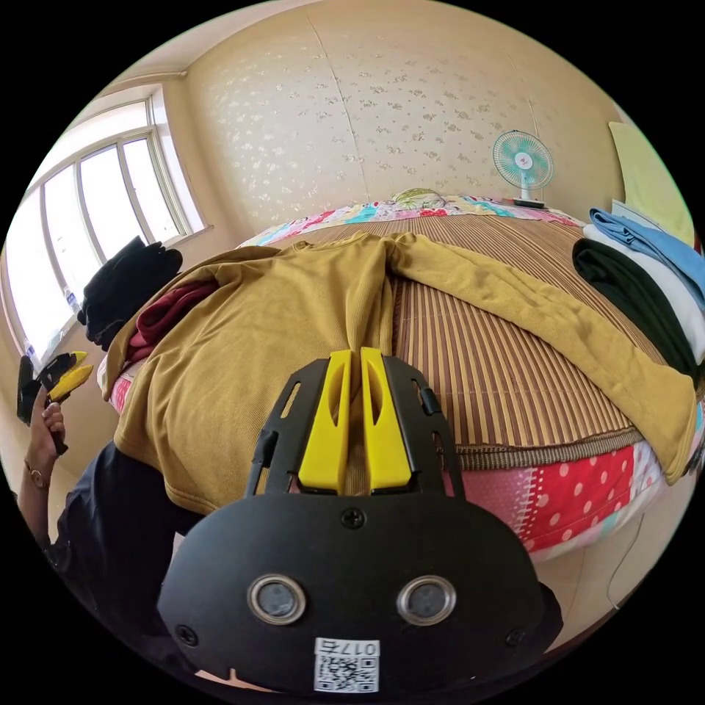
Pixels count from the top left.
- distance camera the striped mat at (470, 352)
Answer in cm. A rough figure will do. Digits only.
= 15
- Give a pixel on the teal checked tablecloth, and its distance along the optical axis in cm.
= Not in the image
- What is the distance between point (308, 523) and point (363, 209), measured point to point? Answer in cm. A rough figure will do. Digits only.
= 148
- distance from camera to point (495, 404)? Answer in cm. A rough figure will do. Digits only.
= 12
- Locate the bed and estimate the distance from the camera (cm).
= (499, 382), 13 cm
